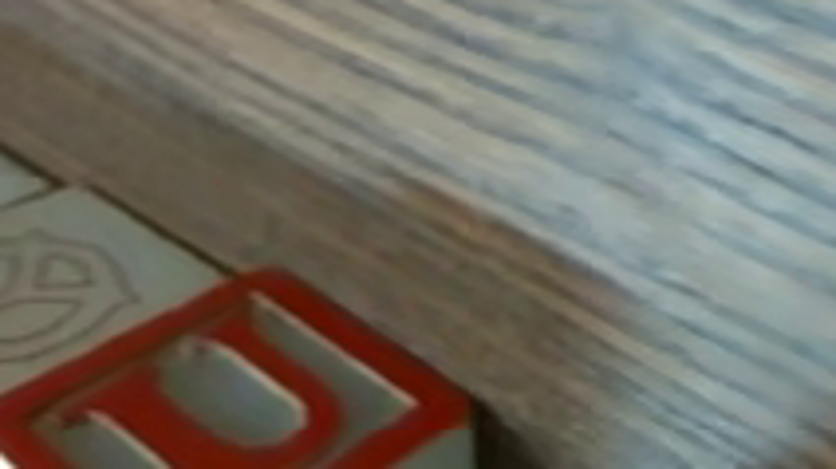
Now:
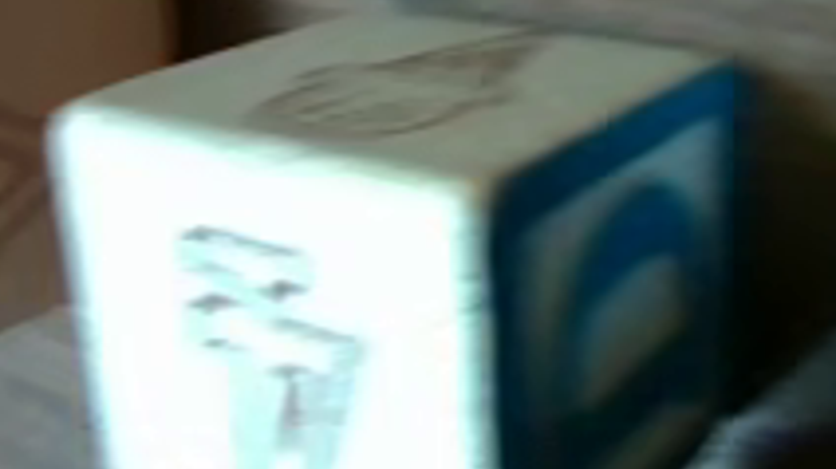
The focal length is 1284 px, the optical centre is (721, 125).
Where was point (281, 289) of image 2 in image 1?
out of view
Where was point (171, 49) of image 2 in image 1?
out of view
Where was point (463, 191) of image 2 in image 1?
out of view
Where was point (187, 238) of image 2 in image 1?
out of view
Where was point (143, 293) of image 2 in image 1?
out of view
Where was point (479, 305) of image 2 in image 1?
out of view
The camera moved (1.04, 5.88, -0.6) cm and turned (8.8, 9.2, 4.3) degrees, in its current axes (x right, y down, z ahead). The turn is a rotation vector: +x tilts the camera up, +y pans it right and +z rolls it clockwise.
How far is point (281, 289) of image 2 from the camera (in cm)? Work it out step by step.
Match in image 1: out of view, so can't triangulate
Depth ≈ 7.0 cm
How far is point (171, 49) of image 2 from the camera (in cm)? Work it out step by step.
Match in image 1: out of view, so can't triangulate
Depth ≈ 10.9 cm
